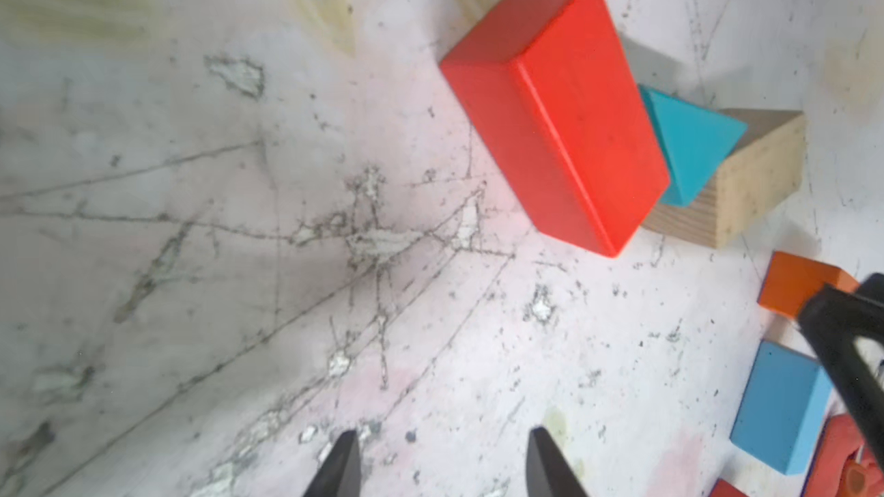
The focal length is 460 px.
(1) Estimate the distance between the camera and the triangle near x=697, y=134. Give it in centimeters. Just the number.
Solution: 13.0
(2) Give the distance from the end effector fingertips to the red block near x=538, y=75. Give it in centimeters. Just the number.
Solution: 7.6
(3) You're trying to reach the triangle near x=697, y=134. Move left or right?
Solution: right
